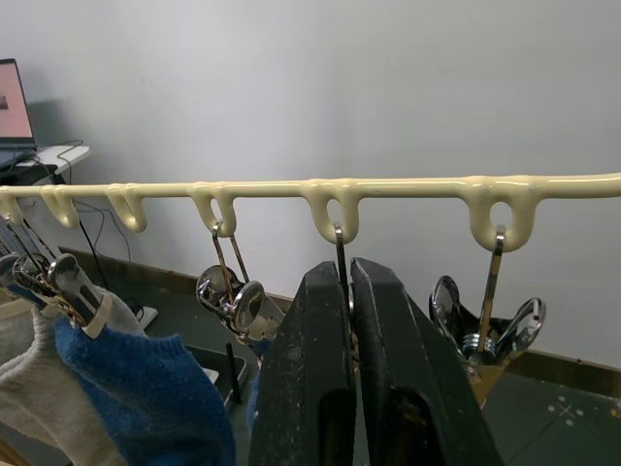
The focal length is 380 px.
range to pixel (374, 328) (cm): 7.2
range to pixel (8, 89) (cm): 94.8
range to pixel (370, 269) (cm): 9.2
